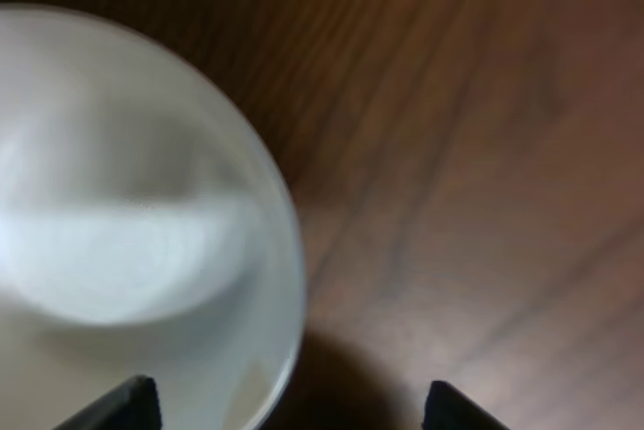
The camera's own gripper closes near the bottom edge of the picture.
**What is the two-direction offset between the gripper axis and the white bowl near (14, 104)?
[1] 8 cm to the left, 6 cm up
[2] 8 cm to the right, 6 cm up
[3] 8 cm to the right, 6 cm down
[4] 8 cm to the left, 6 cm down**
[1]

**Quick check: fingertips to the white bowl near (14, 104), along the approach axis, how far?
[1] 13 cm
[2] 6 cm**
[2]

